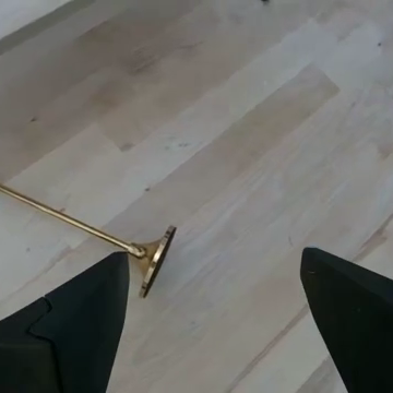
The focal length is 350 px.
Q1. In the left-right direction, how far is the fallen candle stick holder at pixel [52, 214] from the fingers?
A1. left 0.133 meters

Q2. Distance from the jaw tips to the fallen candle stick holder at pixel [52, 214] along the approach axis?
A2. 0.216 meters

